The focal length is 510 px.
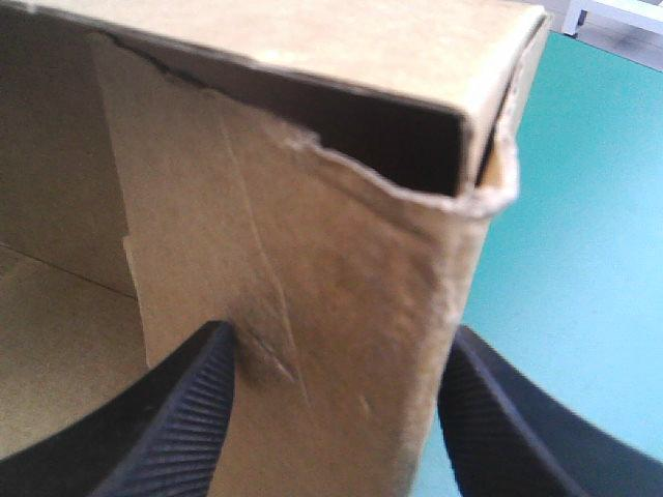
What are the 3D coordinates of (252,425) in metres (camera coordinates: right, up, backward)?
(-0.021, -0.054, -0.139)

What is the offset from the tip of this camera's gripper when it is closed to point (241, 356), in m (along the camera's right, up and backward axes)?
(-0.023, 0.000, -0.003)

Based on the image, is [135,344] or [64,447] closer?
[64,447]

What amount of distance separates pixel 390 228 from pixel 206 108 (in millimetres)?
41

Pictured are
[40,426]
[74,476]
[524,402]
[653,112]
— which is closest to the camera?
[74,476]

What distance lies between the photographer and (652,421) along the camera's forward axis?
23.2 centimetres

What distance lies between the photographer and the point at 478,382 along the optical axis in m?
0.094

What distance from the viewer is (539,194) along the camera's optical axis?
0.323 metres

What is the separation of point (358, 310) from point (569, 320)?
211 mm

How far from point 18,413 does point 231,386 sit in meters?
0.166

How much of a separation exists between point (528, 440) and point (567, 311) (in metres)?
0.218

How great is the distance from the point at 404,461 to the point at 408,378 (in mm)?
27

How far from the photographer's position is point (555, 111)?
373 mm

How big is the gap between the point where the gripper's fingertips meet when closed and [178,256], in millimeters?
45

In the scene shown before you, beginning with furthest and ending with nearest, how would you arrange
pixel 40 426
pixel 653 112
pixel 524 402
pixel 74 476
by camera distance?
pixel 653 112, pixel 40 426, pixel 524 402, pixel 74 476

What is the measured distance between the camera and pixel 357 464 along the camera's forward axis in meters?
0.116

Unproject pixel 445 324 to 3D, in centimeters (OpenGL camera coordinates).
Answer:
(2.0, -1.7, -8.9)

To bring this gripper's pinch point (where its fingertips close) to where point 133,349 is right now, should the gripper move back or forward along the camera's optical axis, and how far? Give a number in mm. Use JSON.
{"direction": "forward", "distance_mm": 126}

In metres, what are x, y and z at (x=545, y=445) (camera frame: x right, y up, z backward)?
(0.030, -0.031, -0.073)

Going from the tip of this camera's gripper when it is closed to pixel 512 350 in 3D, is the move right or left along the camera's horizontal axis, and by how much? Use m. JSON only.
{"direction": "right", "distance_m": 0.090}

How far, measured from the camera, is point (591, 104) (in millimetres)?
377

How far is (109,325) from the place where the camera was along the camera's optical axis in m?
0.257

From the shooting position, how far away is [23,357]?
245mm

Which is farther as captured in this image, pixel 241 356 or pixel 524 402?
pixel 241 356

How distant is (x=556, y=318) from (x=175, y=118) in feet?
0.763

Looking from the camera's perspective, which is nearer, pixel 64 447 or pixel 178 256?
pixel 64 447

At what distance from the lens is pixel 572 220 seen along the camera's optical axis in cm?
30.9
